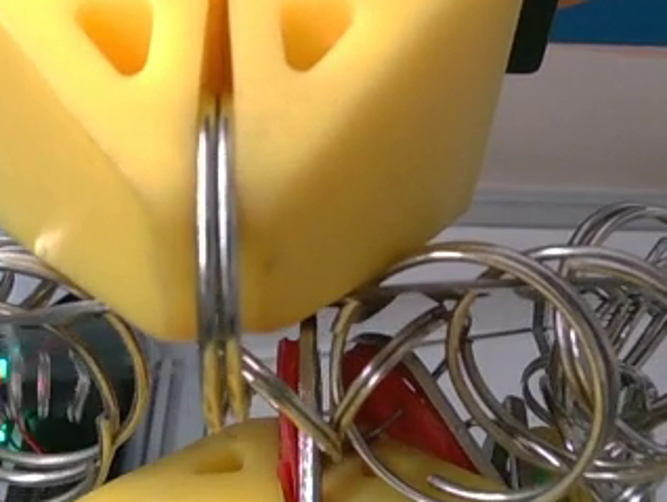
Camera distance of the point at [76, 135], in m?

0.048m.

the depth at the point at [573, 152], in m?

0.819m.

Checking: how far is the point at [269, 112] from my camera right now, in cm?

4.7cm.

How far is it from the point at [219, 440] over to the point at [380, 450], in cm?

1.7cm.

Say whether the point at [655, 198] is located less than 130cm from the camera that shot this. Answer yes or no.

Yes.

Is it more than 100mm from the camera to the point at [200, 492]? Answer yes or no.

No.

